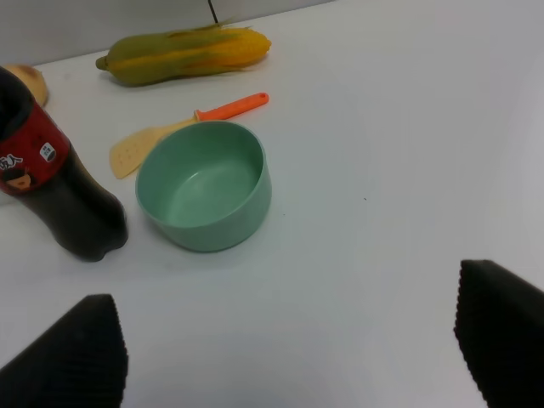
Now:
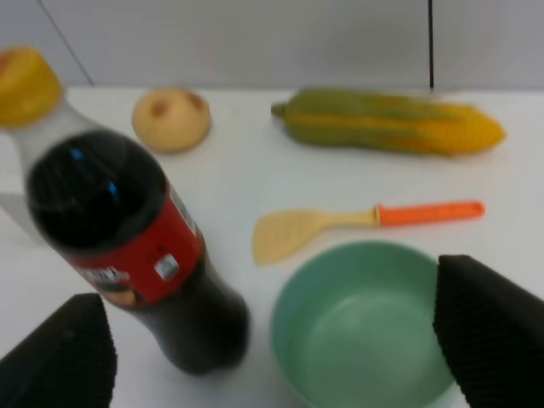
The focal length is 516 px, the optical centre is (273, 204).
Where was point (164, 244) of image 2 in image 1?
[41, 133]
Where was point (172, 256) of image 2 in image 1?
[49, 144]
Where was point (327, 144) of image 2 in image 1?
[149, 81]
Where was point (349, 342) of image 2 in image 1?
[197, 199]
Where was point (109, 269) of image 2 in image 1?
[8, 157]
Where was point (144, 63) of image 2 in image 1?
out of view
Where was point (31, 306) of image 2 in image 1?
out of view
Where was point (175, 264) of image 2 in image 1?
[53, 150]
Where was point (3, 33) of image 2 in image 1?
out of view
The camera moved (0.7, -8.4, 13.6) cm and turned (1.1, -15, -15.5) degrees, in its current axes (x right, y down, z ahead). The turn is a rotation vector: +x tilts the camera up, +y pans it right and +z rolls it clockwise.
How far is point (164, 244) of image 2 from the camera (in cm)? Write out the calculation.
Same point in image 1: (41, 133)
Lens distortion: small
Corrected for the turn = (41, 133) rotated by (-1.1, 15, 15.5) degrees = (212, 110)
Disparity in y = 110 − 244 = -134 px
Pixels from centre = 110 − 204 = -94 px
Depth = (focal length × move down − pixels from centre × move ahead) / disparity = (516 × (-8.4) − (-94) × 13.6) / (-134) = (-4334.4 − (-1278.4)) / (-134) = -3056 / (-134) = 22.8 cm
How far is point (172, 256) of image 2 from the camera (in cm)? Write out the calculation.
Same point in image 1: (49, 144)
Lens distortion: small
Corrected for the turn = (49, 144) rotated by (-1.1, 15, 15.5) degrees = (216, 122)
Disparity in y = 122 − 256 = -134 px
Pixels from centre = 122 − 204 = -82 px
Depth = (focal length × move down − pixels from centre × move ahead) / disparity = (516 × (-8.4) − (-82) × 13.6) / (-134) = (-4334.4 − (-1115.2)) / (-134) = -3219.2 / (-134) = 24.0 cm
